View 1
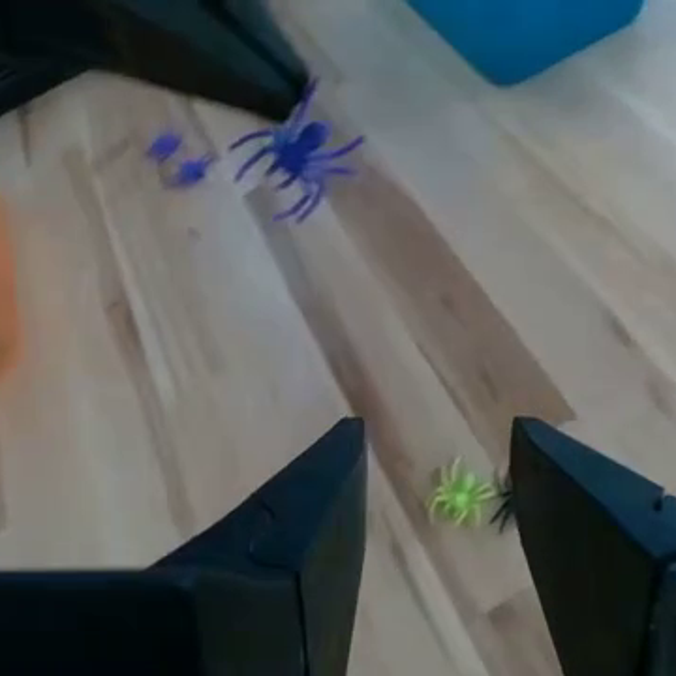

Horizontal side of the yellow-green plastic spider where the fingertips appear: left
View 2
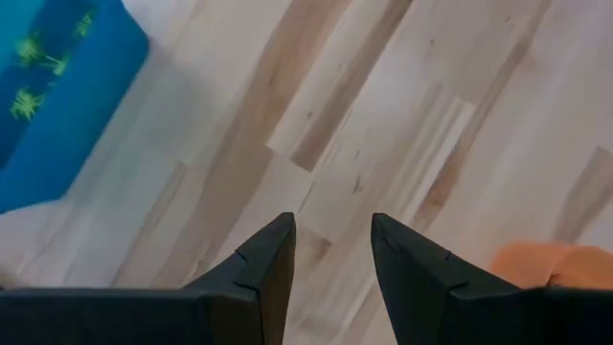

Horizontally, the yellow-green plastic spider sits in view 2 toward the left.
